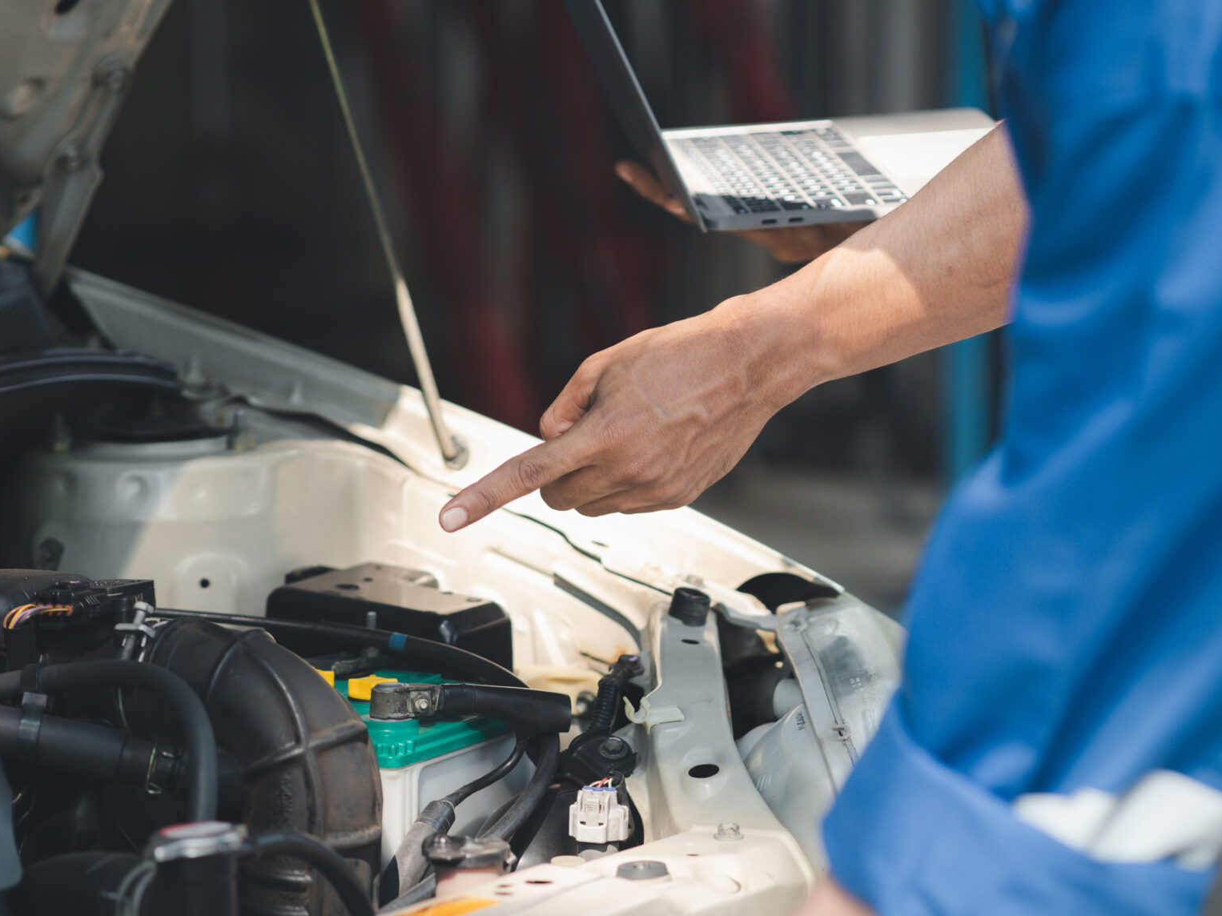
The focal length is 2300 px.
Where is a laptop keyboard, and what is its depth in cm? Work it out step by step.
Location: (792, 170)
Opposite edges: (683, 144), (902, 191)
Span in the image = √((902 - 683)² + (191 - 144)²) = 224 px
Real span ≈ 15.0 cm
Depth = focal length × real span / span in the image = 2300 × 15.0 / 224 = 154.0 cm
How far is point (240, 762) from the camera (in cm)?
128.5
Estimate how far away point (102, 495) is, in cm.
157.1
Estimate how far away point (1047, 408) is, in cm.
81.1
